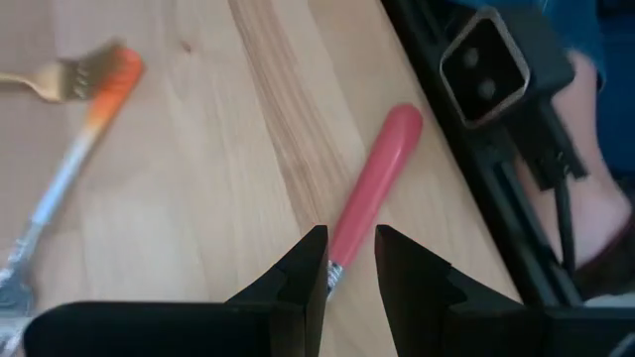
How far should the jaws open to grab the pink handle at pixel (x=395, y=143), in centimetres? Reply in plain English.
Measured across, the pink handle at pixel (x=395, y=143) comes to 1.6 centimetres.
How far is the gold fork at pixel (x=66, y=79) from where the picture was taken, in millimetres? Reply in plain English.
The depth of the gold fork at pixel (x=66, y=79) is 163 millimetres.
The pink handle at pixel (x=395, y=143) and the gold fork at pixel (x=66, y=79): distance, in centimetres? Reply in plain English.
Measured point to point, the pink handle at pixel (x=395, y=143) and the gold fork at pixel (x=66, y=79) are 17.2 centimetres apart.
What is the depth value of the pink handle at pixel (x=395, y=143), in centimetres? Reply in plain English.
The pink handle at pixel (x=395, y=143) is at a depth of 17.0 centimetres.
